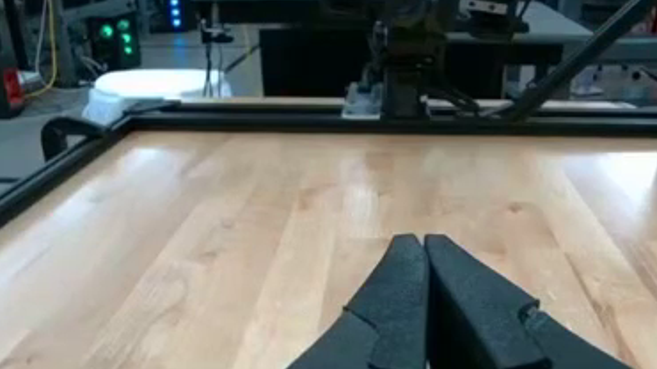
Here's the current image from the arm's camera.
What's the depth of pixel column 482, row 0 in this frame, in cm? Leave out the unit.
56.4
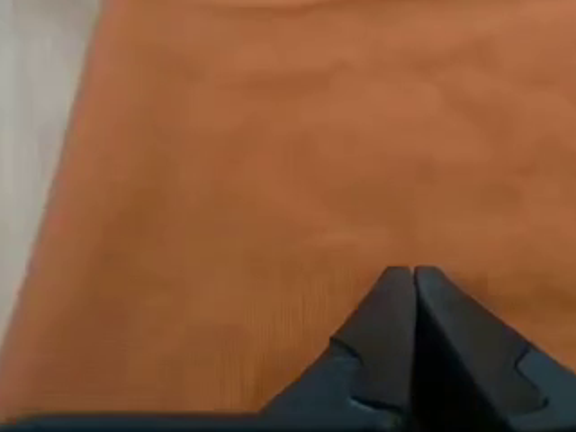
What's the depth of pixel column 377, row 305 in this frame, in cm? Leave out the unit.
8.7
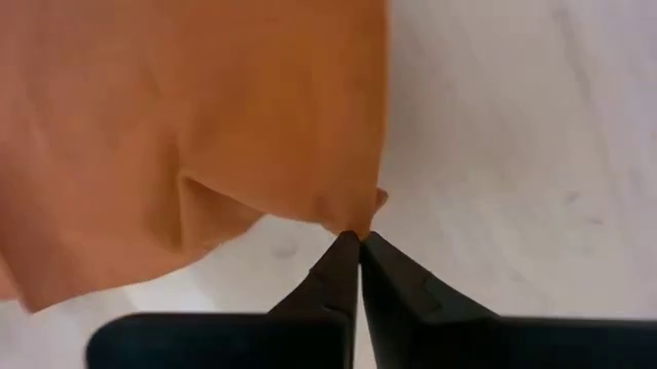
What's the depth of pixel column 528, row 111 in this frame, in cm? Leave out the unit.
11.9
